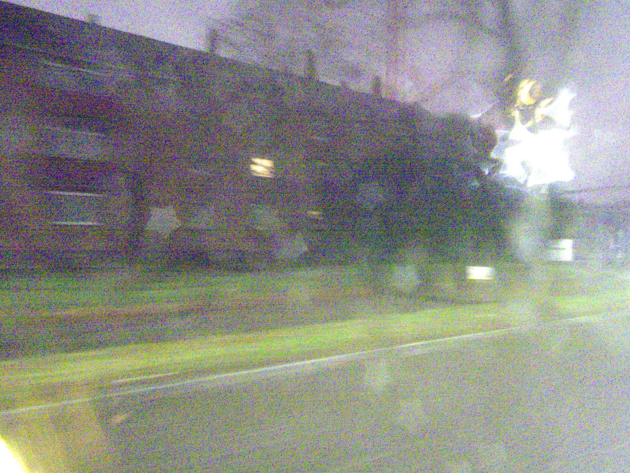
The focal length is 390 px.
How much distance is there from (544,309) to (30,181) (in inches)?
795

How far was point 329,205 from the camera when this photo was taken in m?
17.0

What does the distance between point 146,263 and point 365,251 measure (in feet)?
33.2

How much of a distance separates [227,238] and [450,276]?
520 inches

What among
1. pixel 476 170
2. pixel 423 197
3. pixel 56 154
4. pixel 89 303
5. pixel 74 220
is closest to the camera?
pixel 89 303

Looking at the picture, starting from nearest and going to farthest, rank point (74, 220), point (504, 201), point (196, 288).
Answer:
point (196, 288)
point (504, 201)
point (74, 220)

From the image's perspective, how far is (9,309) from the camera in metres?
7.01

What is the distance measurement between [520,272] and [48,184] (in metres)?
19.2

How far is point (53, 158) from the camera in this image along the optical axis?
17.2 meters

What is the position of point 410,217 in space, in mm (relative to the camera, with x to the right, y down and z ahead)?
(3331, -645, 13359)

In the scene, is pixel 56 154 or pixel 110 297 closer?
pixel 110 297

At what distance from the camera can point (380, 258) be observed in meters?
13.5

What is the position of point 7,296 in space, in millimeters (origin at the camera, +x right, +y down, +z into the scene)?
(-5863, 1106, 7776)

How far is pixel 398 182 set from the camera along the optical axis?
1397 cm

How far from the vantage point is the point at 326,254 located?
15.3 meters

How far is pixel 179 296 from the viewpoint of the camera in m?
8.31

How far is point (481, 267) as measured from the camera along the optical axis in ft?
42.6

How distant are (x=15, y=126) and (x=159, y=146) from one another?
567 centimetres

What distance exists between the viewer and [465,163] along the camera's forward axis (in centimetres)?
1530

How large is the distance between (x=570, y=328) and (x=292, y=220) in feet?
57.3

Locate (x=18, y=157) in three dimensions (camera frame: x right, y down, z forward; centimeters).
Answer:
(-1273, -325, 1755)

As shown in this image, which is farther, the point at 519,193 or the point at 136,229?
the point at 136,229

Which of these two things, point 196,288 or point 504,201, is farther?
point 504,201
